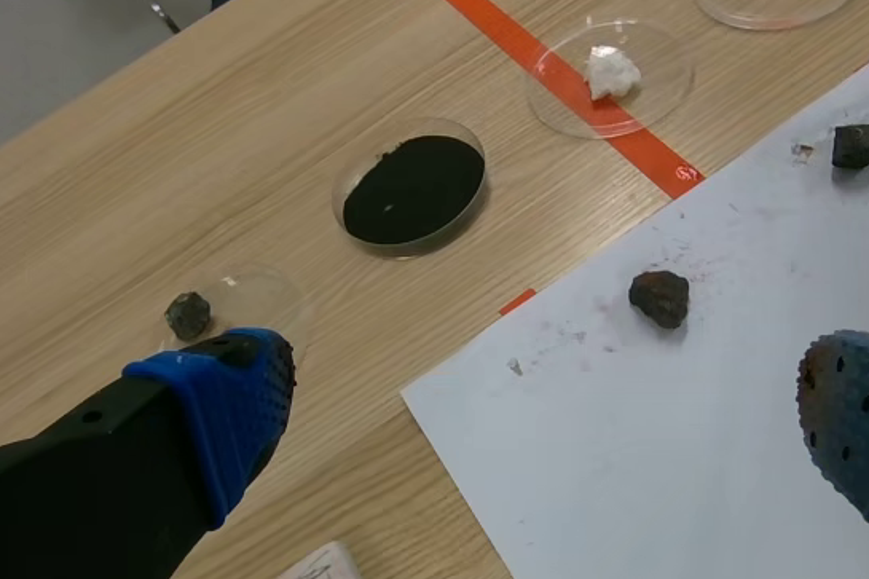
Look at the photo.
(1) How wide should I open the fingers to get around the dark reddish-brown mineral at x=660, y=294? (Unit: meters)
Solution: Roughly 0.026 m.
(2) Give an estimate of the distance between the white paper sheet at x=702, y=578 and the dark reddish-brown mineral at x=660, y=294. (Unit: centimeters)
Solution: Looks like 11.5 cm.
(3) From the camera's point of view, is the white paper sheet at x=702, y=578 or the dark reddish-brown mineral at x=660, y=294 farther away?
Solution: The dark reddish-brown mineral is more distant.
